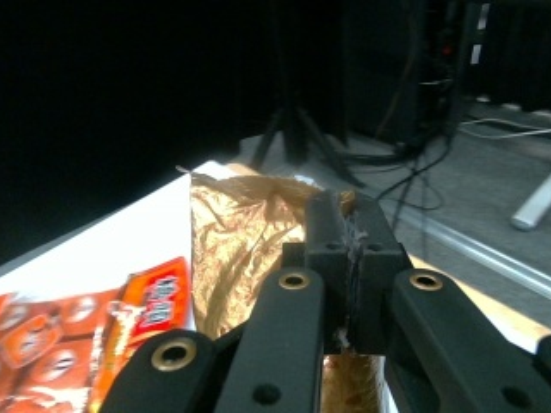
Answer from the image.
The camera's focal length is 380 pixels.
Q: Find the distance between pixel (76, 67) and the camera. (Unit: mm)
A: 1039 millimeters.
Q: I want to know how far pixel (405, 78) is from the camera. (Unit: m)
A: 1.396 meters.
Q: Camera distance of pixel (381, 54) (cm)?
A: 135.3 centimeters.
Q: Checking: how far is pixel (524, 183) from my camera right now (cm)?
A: 144.8 centimeters.
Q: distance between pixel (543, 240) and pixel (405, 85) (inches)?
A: 29.7 inches.
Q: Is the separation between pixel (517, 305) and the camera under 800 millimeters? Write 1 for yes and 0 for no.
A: 0
